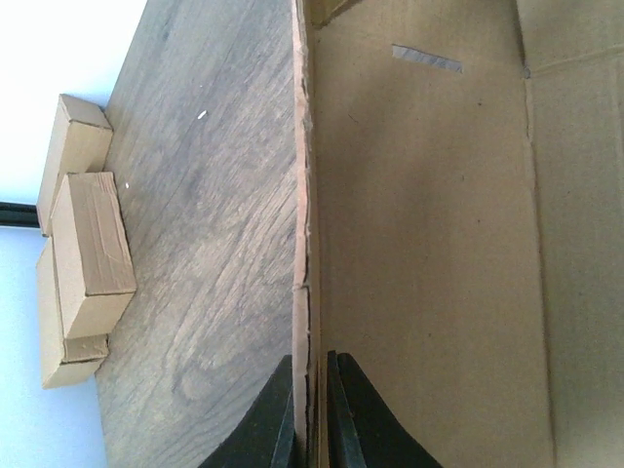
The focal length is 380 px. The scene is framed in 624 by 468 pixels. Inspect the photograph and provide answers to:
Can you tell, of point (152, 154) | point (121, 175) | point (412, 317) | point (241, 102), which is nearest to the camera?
point (412, 317)

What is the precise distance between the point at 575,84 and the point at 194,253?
0.963ft

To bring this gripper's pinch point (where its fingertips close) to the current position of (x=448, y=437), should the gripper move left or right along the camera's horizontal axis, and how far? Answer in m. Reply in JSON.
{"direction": "right", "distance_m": 0.041}

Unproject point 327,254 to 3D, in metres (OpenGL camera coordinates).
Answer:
(0.003, -0.005, -0.114)

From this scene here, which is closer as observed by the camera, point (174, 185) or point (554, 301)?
point (554, 301)

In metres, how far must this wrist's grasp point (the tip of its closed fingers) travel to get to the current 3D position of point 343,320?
0.021

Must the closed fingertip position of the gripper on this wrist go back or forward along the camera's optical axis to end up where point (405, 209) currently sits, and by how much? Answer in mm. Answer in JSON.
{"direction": "forward", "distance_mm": 29}

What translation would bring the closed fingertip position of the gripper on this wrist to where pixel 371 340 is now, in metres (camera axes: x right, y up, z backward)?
(0.016, 0.004, -0.018)

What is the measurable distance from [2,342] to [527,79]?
2.195 ft

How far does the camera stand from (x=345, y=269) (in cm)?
11.5

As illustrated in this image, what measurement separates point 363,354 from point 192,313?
25.6 centimetres

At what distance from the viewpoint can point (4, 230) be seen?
0.622 m

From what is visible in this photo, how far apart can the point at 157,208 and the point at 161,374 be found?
0.551 feet

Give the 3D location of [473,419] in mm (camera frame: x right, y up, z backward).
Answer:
(51, -60, -124)

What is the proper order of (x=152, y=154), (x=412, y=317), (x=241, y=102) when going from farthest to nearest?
1. (x=152, y=154)
2. (x=241, y=102)
3. (x=412, y=317)

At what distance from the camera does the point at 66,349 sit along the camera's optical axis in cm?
44.2

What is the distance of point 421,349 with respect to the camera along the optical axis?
11.8 centimetres

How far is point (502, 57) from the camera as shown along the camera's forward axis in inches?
5.83

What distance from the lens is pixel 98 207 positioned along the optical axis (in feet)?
1.509

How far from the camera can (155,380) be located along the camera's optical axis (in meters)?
0.377

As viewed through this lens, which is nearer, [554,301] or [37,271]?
[554,301]

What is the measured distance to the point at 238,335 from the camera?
0.285 metres

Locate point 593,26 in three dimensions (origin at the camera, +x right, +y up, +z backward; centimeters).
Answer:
(9.9, 7.5, -13.5)

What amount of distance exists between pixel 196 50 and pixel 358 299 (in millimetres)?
340

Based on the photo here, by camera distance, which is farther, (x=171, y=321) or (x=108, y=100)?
(x=108, y=100)

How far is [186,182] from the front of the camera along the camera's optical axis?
1.171 feet

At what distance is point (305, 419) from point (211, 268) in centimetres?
26.5
